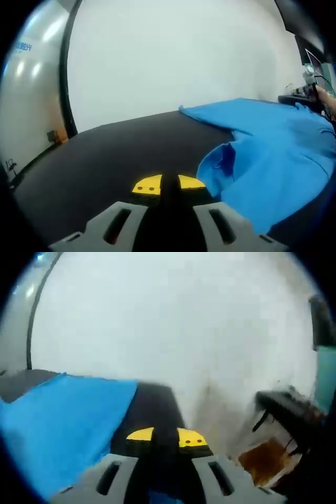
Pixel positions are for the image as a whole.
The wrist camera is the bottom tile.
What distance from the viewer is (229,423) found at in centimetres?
68.7

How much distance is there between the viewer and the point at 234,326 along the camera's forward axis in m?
0.49

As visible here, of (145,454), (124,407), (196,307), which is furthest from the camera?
(196,307)

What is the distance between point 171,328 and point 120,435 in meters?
0.47

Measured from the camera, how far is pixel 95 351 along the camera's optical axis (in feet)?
1.56

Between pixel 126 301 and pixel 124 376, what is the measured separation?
0.38 m

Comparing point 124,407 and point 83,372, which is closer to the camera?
point 124,407

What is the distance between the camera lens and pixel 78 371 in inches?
19.38

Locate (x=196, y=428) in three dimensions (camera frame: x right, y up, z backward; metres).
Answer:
(0.195, -0.339, -0.666)

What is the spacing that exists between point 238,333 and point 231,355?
0.14m

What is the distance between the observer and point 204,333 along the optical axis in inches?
19.56

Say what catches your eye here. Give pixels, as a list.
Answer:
- cloth (58, 420)

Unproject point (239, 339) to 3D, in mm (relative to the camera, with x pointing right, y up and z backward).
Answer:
(415, 219, -511)

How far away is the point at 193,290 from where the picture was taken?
0.42 meters

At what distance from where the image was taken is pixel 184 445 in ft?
0.25

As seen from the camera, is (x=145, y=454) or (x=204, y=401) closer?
(x=145, y=454)

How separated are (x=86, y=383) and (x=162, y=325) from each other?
437 mm

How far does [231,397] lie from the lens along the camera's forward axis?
0.62 metres
